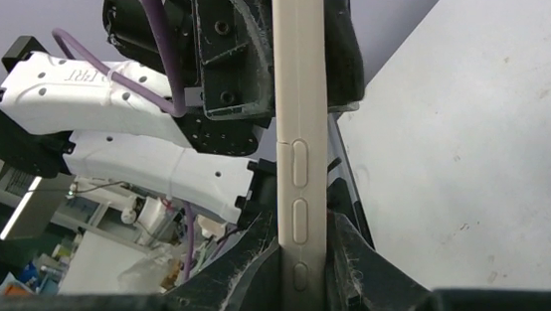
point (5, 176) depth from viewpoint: 3.1 m.
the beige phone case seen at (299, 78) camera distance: 0.1 m.
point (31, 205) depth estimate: 1.0 m.
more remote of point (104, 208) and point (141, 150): Point (104, 208).
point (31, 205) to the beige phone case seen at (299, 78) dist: 1.0 m.
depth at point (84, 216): 3.2 m.
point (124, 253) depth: 3.1 m.
